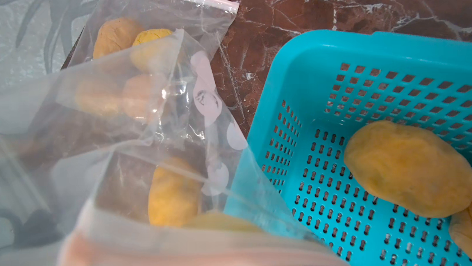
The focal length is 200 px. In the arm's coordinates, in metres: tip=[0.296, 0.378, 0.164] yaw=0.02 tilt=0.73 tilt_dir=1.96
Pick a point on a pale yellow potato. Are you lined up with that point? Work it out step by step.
Pale yellow potato: at (118, 32)
Spot straight below the gripper: (275, 202)
Error right in the image ≈ -0.217 m
Error up in the image ≈ 0.218 m
Image right, in the arm's axes = (cos(yaw), sin(yaw)) = (cos(0.02), sin(0.02)) = (1.000, 0.020)
Image up, in the arm's axes = (-sin(yaw), cos(yaw)) = (-0.020, 1.000)
Move = error right × image right + error up × image up = -0.217 × (1.000, 0.020) + 0.218 × (-0.020, 1.000) = (-0.221, 0.214) m
New position = tip + move = (0.296, 0.378) + (-0.221, 0.214) = (0.075, 0.592) m
Distance to move = √((-0.221)² + 0.214²) = 0.308 m
Lined up (within 0.02 m)? 0.308 ≥ 0.02, so no
